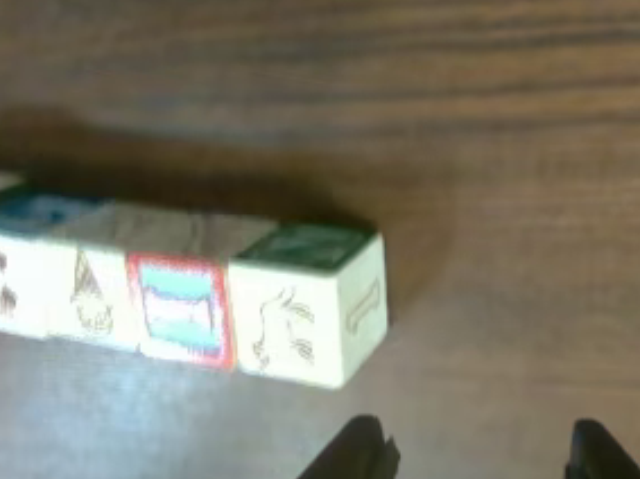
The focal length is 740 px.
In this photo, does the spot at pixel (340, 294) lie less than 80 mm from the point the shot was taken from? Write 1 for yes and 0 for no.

0

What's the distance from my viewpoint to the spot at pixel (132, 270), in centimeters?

Roughly 20.4 cm.

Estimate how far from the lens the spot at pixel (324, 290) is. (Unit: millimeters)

The depth is 177 mm.

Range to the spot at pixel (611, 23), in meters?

It's 0.151 m away.

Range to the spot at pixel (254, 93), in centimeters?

About 20.2 cm from the camera.

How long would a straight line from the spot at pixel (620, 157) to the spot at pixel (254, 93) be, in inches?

Estimated: 3.9 in.

